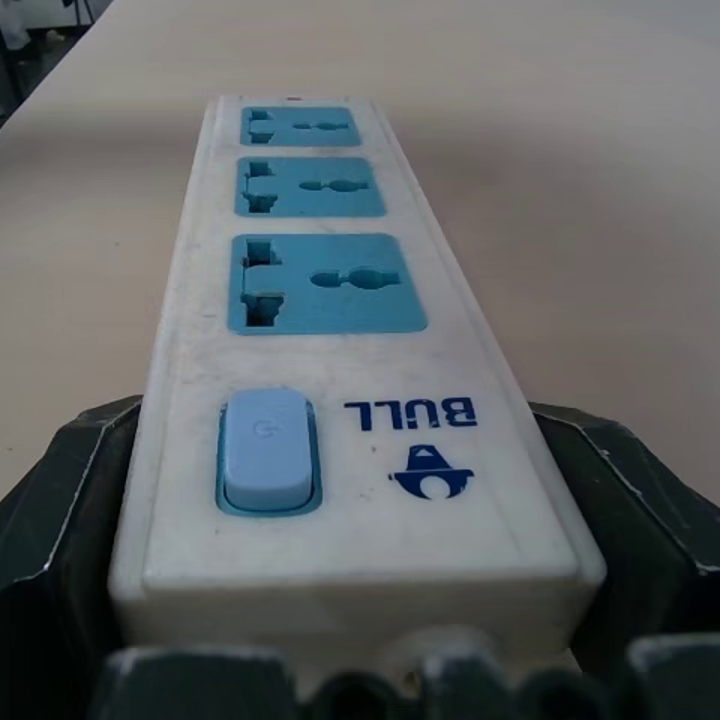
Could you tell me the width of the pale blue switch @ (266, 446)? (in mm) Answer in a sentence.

The width of the pale blue switch @ (266, 446) is 11 mm.

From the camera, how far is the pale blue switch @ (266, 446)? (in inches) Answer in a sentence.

The pale blue switch @ (266, 446) has a depth from the camera of 2.7 in.

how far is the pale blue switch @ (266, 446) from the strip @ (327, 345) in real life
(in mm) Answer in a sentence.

Going straight from the strip @ (327, 345) to the pale blue switch @ (266, 446) covers 23 mm.

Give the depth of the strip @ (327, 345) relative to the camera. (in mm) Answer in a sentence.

The z-distance from the camera to the strip @ (327, 345) is 87 mm.

